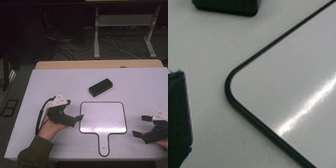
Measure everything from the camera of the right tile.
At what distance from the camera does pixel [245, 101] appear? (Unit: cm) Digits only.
19.9
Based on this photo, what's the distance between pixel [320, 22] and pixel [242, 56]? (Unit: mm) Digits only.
66
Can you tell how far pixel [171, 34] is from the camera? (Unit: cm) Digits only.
23.9
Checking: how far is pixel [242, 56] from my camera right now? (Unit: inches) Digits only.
8.8
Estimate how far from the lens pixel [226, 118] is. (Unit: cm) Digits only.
19.4
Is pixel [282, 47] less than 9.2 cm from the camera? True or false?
false
